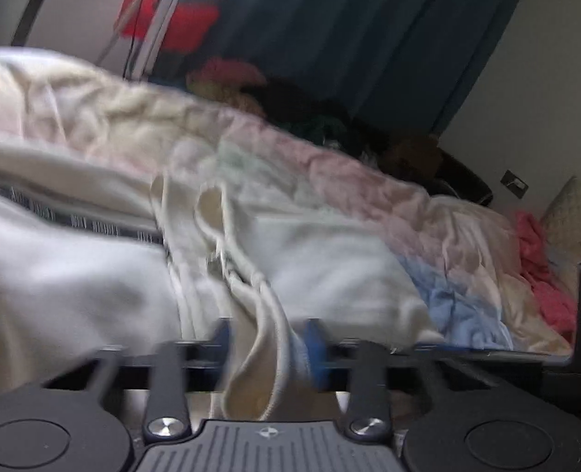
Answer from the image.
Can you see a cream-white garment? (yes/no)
yes

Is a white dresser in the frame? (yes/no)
no

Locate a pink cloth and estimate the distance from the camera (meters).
(543,263), 0.913 metres

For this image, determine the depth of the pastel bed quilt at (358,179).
~0.656 metres

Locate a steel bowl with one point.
no steel bowl in view

